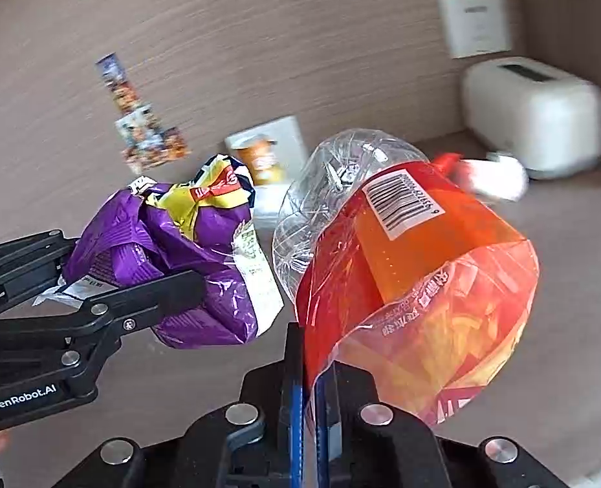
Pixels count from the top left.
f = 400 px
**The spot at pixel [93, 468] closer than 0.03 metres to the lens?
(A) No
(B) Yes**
A

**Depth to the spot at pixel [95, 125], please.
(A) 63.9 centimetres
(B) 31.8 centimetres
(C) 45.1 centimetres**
C

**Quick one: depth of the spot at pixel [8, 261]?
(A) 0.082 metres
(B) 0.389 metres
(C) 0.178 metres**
C

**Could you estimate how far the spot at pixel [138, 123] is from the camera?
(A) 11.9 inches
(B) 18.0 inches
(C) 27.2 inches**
B

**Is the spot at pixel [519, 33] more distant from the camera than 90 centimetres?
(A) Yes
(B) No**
B

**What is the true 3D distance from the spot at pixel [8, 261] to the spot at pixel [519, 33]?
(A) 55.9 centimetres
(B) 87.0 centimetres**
A

